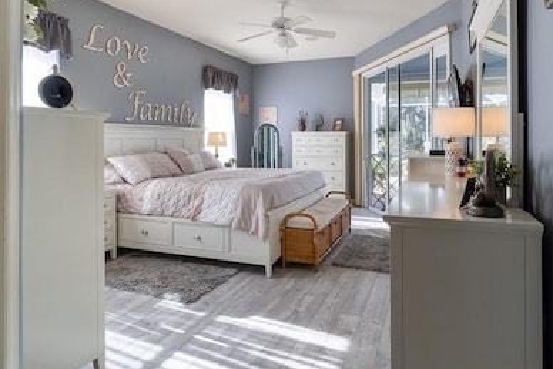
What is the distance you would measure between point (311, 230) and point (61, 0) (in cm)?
343

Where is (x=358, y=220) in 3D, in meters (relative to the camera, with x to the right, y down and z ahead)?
(1.25, 0.48, 5.15)

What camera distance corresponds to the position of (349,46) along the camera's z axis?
5.53 meters

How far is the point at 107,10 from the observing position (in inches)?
160

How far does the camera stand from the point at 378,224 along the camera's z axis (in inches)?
191

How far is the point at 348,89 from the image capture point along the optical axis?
20.6 ft

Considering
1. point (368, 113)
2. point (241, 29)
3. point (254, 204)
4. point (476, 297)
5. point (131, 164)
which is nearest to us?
point (476, 297)

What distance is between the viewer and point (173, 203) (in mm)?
3570

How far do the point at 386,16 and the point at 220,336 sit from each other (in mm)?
3992

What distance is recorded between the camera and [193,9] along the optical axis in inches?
162

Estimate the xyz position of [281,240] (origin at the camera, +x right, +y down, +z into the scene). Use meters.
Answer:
(0.07, 0.49, 3.37)

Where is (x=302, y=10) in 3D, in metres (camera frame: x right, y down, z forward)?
(0.34, -2.17, 4.03)

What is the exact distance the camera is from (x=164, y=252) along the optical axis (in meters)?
3.73

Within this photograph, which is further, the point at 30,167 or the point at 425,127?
the point at 425,127

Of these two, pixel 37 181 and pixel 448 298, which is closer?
pixel 448 298

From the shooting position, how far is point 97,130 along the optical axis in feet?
6.13

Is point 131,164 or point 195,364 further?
point 131,164

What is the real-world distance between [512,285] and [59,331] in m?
1.90

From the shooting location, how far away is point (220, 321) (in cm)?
249

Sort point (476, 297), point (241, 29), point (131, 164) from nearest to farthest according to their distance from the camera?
point (476, 297) < point (131, 164) < point (241, 29)

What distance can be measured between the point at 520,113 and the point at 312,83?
5.56 m

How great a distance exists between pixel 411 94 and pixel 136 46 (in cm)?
380

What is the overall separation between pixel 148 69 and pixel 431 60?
12.2 feet
